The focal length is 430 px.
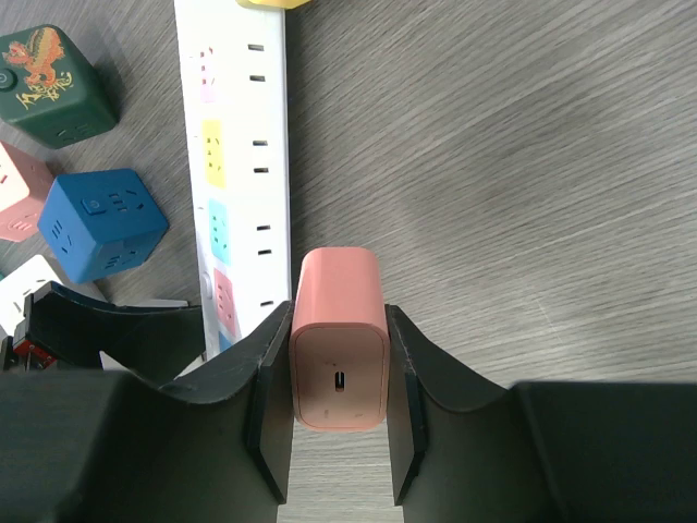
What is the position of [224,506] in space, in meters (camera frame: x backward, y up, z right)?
(-0.071, -0.041, -0.021)

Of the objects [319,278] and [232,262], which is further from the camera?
[232,262]

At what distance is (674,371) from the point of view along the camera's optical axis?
182 millimetres

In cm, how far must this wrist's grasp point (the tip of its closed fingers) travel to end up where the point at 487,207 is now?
9.8

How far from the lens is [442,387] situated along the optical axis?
0.076 m

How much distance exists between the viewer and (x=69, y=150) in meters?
0.376

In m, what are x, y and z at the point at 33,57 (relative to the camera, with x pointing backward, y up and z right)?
(-0.270, 0.130, -0.202)

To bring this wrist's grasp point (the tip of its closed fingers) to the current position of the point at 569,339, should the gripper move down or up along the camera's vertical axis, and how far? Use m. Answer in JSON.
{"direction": "down", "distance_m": 0.019}

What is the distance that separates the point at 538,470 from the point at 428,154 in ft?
0.618

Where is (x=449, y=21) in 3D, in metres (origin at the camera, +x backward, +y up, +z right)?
(-0.190, 0.107, 0.044)

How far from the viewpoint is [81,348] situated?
0.244 meters

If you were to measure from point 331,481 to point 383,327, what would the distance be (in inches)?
10.12

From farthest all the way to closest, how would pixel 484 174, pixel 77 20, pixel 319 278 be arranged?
pixel 77 20, pixel 484 174, pixel 319 278

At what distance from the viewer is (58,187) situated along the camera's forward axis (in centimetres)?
28.8

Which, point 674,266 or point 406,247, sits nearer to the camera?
point 674,266

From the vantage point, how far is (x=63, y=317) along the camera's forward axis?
246mm

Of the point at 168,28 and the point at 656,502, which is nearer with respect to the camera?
the point at 656,502

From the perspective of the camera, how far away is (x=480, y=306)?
0.718ft

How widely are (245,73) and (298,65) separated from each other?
40 mm

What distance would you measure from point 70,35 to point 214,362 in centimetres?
36.7

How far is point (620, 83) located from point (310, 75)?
0.484ft

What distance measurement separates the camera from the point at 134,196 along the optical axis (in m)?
0.323

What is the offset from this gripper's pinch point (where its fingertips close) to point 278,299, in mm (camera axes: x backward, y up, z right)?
(-87, -3, -37)

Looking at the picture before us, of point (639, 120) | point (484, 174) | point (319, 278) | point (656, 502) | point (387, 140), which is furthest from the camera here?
point (387, 140)

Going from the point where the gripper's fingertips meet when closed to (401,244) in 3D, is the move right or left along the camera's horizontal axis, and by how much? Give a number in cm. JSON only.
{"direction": "right", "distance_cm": 3.1}

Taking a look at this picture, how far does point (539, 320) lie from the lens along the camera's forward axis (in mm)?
205

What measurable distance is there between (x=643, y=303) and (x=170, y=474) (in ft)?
0.643
